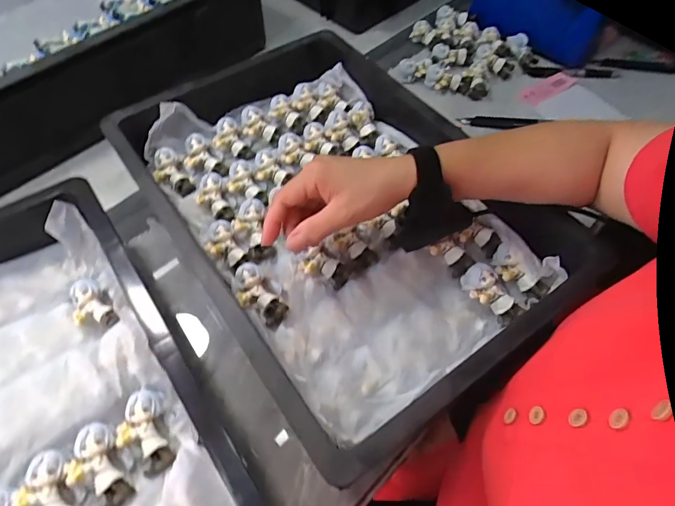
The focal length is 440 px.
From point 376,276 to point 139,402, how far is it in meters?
0.237

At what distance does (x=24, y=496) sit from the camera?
0.312 meters

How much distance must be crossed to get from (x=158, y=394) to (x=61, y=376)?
77 millimetres

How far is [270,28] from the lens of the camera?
0.696m

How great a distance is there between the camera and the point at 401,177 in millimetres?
355

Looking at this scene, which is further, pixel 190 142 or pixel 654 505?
pixel 190 142

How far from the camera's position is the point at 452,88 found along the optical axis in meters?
0.580

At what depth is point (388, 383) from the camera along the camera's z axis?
379mm

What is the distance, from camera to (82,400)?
13.81 inches

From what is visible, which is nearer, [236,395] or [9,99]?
[236,395]

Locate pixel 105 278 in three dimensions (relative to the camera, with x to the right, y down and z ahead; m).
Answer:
(-0.227, 0.025, 0.428)

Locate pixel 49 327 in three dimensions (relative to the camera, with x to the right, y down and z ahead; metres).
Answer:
(-0.270, 0.069, 0.410)

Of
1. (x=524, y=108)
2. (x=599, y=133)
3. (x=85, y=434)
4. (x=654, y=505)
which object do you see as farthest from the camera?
(x=524, y=108)

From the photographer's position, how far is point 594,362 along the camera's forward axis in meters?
0.264

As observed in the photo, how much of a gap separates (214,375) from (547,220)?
34.0 centimetres

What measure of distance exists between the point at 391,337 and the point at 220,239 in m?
0.196

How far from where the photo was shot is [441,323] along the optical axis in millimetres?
407

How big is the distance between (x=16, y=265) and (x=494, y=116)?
568mm

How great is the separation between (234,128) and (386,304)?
0.279 meters

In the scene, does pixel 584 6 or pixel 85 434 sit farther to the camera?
pixel 584 6

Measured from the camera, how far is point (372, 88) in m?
0.508

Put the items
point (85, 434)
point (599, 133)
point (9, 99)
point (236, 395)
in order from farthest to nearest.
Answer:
point (9, 99) > point (236, 395) > point (599, 133) > point (85, 434)

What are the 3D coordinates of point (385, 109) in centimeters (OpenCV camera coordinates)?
(5.5, -16.6, 50.6)
